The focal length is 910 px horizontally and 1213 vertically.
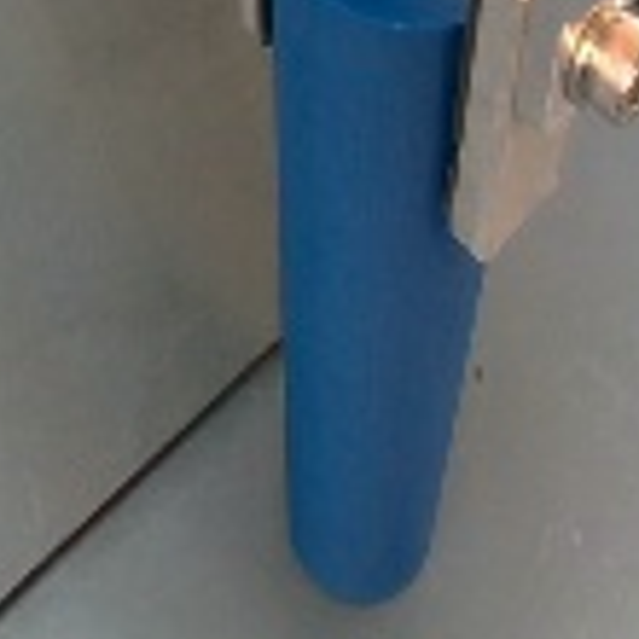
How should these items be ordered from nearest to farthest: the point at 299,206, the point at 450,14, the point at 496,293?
the point at 450,14
the point at 299,206
the point at 496,293

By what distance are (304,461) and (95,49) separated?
9.4 centimetres

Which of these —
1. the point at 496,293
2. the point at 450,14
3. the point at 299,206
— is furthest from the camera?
the point at 496,293

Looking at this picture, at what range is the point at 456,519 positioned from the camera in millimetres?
251

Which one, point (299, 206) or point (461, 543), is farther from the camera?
point (461, 543)

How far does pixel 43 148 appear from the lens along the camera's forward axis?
0.737 ft

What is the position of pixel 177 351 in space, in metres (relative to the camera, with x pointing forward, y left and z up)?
(0.248, 0.038, -0.006)

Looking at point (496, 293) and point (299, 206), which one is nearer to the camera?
point (299, 206)

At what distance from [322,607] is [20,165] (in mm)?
114

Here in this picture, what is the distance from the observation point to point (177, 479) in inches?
10.01

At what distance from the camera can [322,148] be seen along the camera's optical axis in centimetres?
14.8

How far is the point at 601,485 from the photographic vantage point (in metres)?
0.256

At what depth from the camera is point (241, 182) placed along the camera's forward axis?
254mm

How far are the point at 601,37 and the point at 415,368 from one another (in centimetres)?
7.7

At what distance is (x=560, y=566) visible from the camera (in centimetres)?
24.6

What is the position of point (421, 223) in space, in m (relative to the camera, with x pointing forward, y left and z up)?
(0.155, -0.017, 0.012)

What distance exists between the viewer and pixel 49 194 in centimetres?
22.7

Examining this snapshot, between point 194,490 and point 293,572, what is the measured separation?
33 millimetres

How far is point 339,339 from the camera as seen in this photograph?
0.179 m

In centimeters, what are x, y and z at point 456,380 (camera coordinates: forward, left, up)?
(19.7, -2.9, -1.0)

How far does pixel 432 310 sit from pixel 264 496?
0.314 ft
